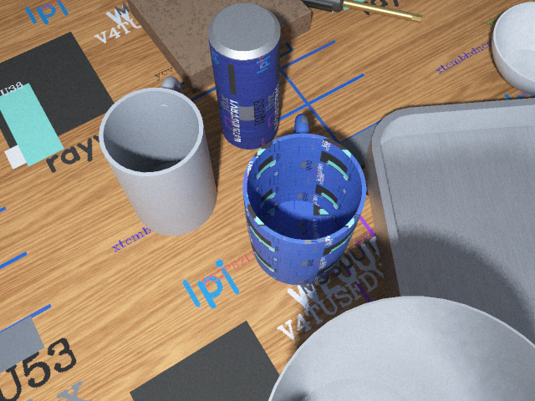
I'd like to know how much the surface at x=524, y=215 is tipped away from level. 0 degrees
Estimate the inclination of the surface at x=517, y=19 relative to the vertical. 24 degrees
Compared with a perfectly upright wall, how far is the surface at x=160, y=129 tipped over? 0 degrees
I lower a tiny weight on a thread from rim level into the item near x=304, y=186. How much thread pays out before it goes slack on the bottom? 101 mm
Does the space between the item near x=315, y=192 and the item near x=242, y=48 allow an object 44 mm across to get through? no
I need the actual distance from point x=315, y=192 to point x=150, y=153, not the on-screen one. 145 mm
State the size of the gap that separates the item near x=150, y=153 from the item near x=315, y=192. 36 mm
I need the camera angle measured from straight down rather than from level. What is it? 25 degrees
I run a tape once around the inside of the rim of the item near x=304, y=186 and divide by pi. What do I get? 78 mm
